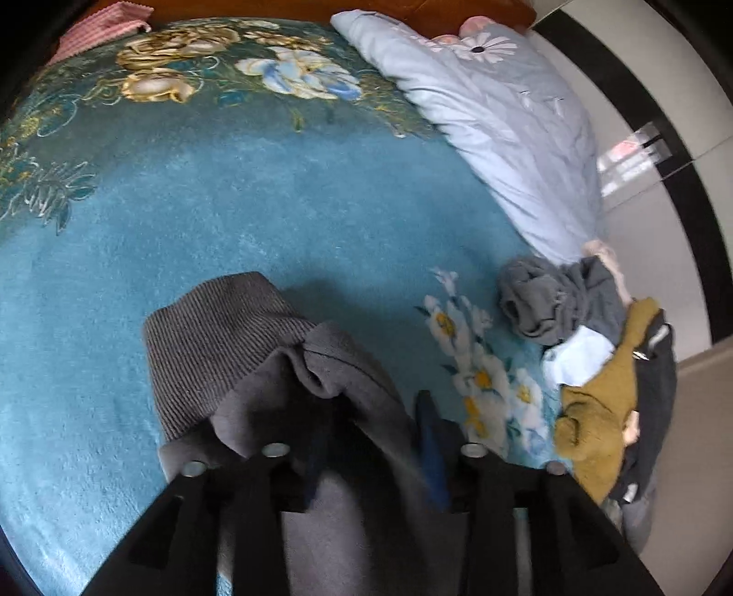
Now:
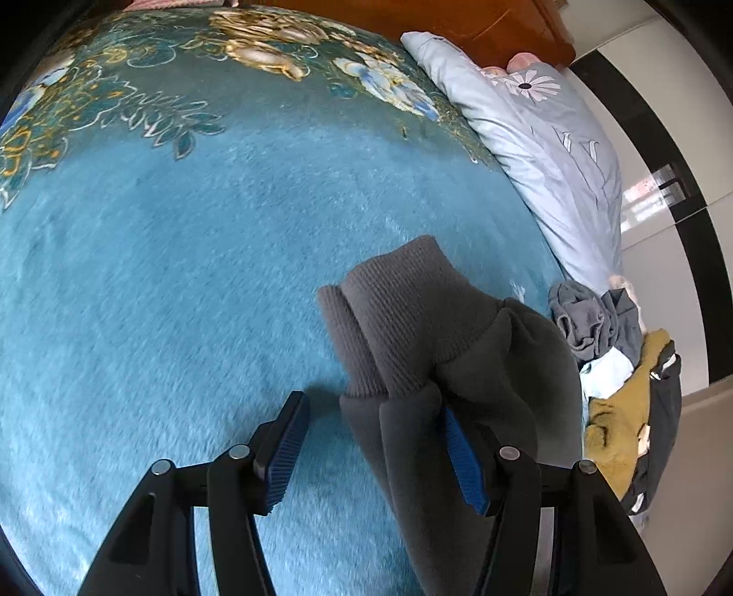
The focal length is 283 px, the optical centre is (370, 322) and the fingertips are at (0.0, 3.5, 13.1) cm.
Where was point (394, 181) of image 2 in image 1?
[264, 186]
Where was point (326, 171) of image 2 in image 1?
[181, 201]
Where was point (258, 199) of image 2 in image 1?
[111, 255]
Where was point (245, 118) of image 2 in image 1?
[114, 169]
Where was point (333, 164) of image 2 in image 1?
[191, 190]
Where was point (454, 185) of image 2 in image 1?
[356, 171]
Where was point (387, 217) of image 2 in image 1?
[243, 233]
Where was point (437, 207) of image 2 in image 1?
[321, 203]
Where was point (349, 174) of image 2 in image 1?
[206, 196]
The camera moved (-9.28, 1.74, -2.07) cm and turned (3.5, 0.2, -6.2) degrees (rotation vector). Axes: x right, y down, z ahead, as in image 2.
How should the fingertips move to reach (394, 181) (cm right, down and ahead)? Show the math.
In image 1: (264, 186)
Lens distortion: too large to triangulate
Depth by eye: about 22.0 cm
Right of the camera: about 2.1 cm
Down from the camera: about -12.1 cm
From the fingertips = (right, down, depth) - fingertips = (2.1, -12.1, 22.0) - (0.0, 3.5, 13.1) = (2.1, -15.6, 8.9) cm
Between the fingers? no
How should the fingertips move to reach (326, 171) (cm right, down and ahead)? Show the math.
In image 1: (181, 201)
Lens distortion: too large to triangulate
Depth by eye: about 17.7 cm
Right of the camera: about -3.1 cm
Down from the camera: about -10.7 cm
From the fingertips = (right, down, depth) - fingertips = (-3.1, -10.7, 17.7) - (0.0, 3.5, 13.1) = (-3.1, -14.2, 4.6) cm
Between the fingers? no
